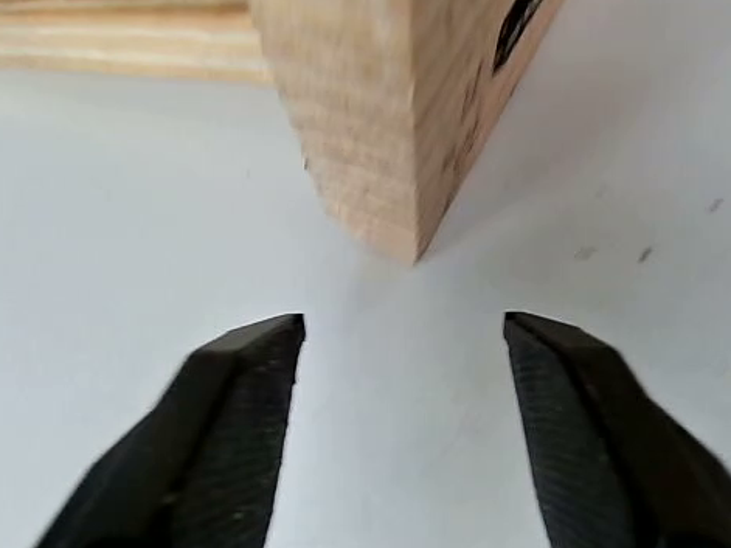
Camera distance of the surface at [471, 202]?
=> 134 mm
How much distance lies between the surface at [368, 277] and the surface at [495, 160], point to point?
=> 51 mm
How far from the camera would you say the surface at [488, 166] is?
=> 138 mm
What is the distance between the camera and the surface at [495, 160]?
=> 138 mm
